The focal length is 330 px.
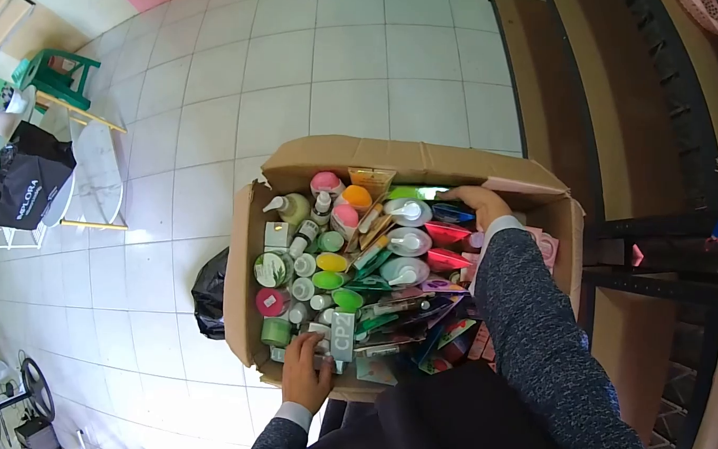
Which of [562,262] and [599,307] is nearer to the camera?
[562,262]

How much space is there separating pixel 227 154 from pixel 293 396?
3.406 feet

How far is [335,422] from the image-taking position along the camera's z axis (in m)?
0.784

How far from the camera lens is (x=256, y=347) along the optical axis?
0.515 meters

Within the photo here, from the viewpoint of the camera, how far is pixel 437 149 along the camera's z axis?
60.3cm

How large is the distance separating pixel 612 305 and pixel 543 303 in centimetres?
60.0

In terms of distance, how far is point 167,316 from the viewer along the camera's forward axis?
116.9cm

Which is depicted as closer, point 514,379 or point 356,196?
point 514,379

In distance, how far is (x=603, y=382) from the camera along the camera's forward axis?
0.192 meters

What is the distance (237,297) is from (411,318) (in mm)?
298

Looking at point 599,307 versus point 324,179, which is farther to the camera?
point 599,307

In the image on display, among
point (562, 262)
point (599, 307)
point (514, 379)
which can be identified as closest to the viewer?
point (514, 379)

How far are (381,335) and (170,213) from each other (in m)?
1.093

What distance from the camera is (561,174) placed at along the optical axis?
1120 millimetres

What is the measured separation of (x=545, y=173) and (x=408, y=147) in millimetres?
266

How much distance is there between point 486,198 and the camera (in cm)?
47.0

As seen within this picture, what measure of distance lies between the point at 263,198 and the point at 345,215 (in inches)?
5.84

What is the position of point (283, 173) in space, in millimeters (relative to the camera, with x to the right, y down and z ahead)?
(-127, -88, 540)

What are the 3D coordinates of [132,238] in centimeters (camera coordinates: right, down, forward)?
(-101.1, 2.0, 119.4)

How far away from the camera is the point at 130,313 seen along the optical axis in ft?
3.816

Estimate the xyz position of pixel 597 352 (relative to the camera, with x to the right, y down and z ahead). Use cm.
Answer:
(64.2, 31.9, 64.7)

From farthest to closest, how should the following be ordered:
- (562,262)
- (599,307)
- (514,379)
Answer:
(599,307)
(562,262)
(514,379)

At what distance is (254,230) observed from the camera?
0.522 metres
